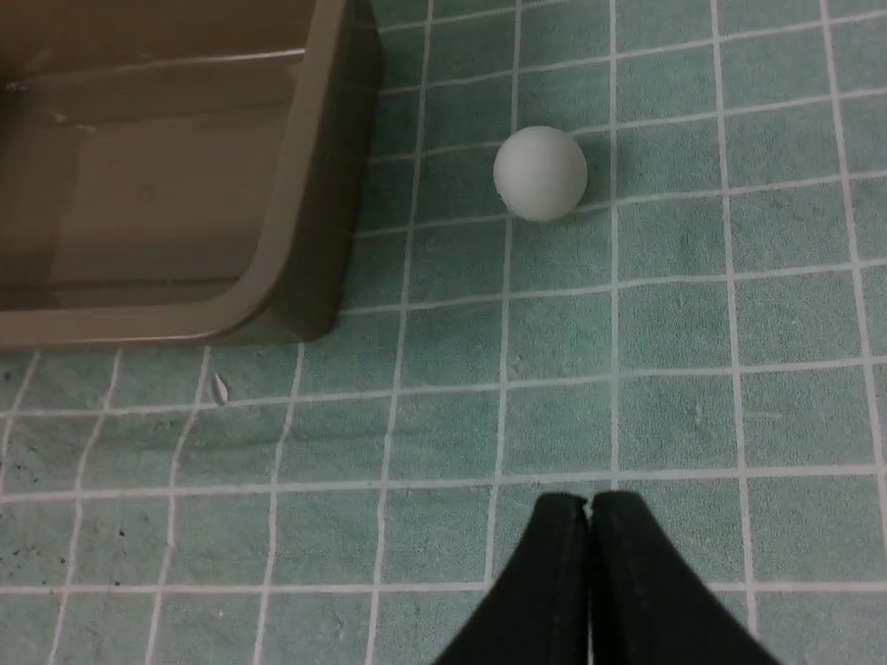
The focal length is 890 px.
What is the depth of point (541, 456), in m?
0.362
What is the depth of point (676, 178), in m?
0.393
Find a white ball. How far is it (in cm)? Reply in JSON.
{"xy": [540, 162], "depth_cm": 37.2}
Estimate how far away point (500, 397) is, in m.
0.377
